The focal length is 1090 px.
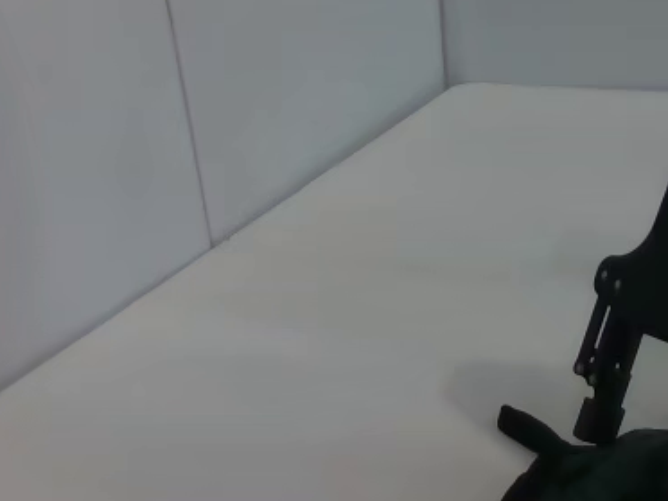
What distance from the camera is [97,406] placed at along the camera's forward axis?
1.883ft

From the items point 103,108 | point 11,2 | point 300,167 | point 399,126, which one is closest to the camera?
point 11,2

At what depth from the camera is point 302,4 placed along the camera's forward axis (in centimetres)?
79.3

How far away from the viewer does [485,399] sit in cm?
54.2

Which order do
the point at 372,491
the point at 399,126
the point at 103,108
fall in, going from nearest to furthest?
the point at 372,491 → the point at 103,108 → the point at 399,126

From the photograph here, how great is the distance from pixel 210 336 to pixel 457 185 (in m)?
0.259

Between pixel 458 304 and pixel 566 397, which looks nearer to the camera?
pixel 566 397

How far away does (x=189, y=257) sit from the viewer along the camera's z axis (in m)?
0.720

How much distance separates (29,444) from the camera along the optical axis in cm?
54.8

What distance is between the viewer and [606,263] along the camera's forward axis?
0.434m

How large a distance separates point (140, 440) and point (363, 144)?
42.2 centimetres

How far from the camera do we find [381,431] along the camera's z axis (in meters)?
0.524

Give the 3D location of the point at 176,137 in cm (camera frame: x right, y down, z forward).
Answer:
(-9.7, -7.0, 69.1)

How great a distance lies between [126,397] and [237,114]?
24.1cm

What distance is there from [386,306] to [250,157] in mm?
179

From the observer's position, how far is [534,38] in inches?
38.43

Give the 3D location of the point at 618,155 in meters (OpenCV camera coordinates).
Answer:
(0.216, -0.072, 0.830)

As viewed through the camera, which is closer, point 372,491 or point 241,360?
point 372,491

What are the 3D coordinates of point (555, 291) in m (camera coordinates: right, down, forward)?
(0.131, 0.024, 0.639)

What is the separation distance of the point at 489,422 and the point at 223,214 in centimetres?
29.0

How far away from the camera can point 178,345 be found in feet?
2.049

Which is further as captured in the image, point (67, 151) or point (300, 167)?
point (300, 167)

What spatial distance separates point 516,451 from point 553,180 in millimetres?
339
